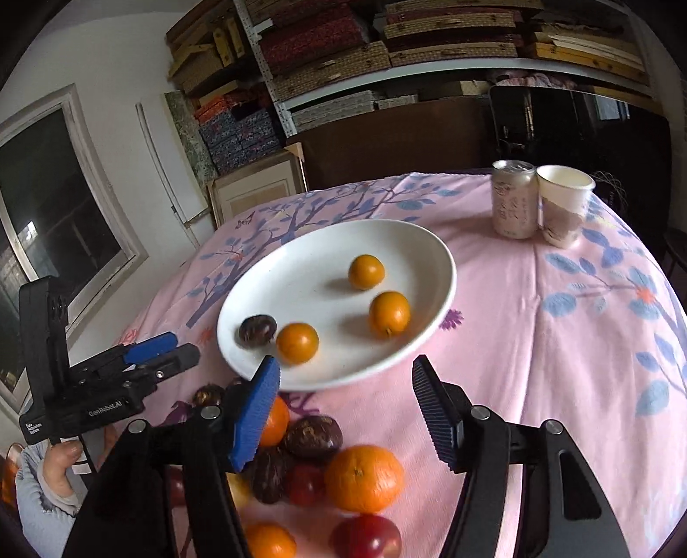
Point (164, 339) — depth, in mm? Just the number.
218
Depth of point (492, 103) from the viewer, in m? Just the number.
0.709
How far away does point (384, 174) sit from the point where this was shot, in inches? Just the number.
43.7
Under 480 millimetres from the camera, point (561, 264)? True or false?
True
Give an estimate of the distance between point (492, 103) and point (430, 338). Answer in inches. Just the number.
38.1
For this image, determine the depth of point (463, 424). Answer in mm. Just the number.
70
